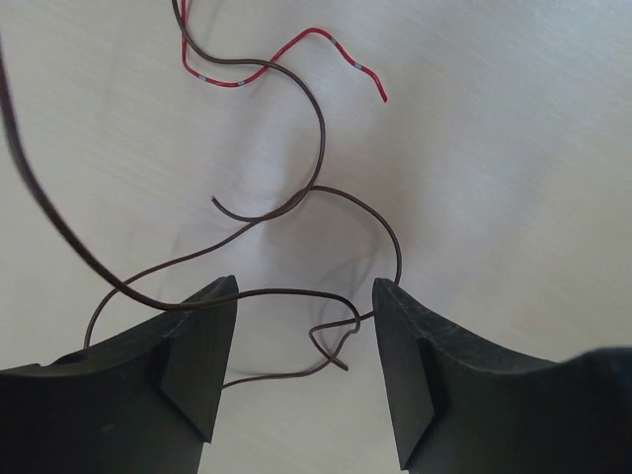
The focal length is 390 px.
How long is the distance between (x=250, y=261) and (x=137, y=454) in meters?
0.113

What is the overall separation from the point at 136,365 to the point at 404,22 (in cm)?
13.6

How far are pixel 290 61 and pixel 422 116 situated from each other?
0.054 metres

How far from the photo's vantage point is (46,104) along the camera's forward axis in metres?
0.167

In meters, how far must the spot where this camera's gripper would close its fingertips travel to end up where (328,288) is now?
0.032

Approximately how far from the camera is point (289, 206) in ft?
0.547

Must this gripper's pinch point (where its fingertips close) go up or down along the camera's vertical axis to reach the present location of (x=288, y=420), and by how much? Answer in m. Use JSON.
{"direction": "down", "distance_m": 0.083}

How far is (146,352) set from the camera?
0.078 meters

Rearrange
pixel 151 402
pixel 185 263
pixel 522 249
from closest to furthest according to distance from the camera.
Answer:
pixel 151 402 < pixel 522 249 < pixel 185 263

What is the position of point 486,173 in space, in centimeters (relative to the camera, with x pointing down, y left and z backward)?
(-2.7, -6.5, -15.0)

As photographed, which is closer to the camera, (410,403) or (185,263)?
(410,403)

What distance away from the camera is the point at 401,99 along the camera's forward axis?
0.475 ft

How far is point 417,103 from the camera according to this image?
5.70 inches

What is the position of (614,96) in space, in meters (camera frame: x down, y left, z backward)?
(-0.051, -0.104, -0.134)

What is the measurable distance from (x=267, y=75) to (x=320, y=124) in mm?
28

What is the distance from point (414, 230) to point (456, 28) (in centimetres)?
7.6

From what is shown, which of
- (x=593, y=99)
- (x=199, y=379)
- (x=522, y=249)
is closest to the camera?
(x=199, y=379)

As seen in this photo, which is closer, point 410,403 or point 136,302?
point 410,403

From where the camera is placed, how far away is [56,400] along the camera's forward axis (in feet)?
0.159

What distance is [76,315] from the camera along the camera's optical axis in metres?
0.209

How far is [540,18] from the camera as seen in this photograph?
0.423 ft

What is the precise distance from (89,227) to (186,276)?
0.172 feet

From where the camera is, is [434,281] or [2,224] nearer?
[434,281]

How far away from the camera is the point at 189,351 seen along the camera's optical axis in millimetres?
95

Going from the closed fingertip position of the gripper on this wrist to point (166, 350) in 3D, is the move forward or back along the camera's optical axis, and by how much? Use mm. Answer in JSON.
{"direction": "back", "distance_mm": 67}

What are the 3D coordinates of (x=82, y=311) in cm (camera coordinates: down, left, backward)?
(3.7, 12.8, -20.7)

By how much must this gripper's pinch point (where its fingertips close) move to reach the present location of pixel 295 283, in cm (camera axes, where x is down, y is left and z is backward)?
(0.3, 0.5, -3.2)
